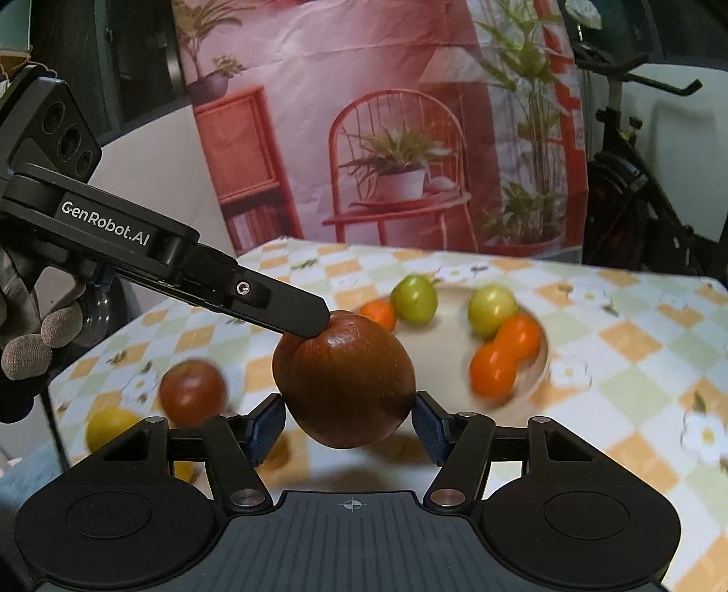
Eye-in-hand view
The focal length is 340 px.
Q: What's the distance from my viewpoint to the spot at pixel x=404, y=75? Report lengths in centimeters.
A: 76 centimeters
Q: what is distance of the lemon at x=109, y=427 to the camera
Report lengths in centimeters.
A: 22 centimeters
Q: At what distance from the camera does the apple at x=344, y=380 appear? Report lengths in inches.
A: 5 inches
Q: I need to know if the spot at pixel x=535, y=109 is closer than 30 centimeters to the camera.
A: No
